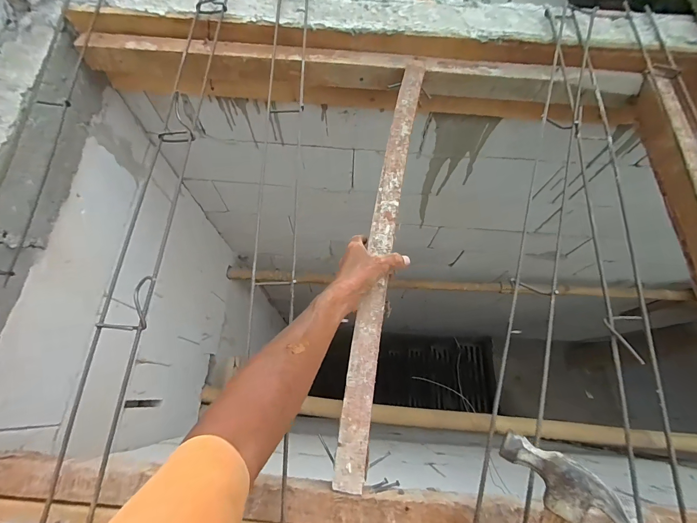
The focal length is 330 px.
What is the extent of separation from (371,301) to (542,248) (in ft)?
3.813

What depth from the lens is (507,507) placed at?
39.5 centimetres

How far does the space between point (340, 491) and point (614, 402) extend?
1222 mm

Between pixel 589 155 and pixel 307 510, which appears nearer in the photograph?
pixel 307 510

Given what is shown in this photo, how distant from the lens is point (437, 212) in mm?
1418

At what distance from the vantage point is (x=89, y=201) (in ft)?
2.474

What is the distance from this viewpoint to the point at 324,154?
3.382 feet

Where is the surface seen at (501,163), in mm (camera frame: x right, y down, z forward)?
(521, -333, 1131)

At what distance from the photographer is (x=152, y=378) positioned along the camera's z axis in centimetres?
106.7

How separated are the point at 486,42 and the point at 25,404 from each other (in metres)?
1.105

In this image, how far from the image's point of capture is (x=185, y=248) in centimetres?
122.7

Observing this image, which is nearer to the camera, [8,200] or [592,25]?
[8,200]

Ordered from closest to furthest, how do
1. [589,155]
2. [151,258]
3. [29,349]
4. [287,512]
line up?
[287,512] < [29,349] < [589,155] < [151,258]

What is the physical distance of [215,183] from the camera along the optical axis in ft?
4.115

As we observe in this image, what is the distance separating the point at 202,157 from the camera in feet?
3.918

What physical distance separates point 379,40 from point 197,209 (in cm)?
93.2

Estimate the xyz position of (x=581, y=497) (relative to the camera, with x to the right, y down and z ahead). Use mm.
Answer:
(211, 213, 301)

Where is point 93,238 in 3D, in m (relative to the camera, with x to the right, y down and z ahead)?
(-0.590, -0.053, 0.769)

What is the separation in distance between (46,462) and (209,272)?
1071 millimetres

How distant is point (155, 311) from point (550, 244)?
144.5cm

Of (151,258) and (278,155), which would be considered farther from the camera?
(278,155)

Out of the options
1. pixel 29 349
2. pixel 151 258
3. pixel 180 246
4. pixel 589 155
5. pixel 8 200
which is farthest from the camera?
pixel 180 246

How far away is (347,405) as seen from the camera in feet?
1.401
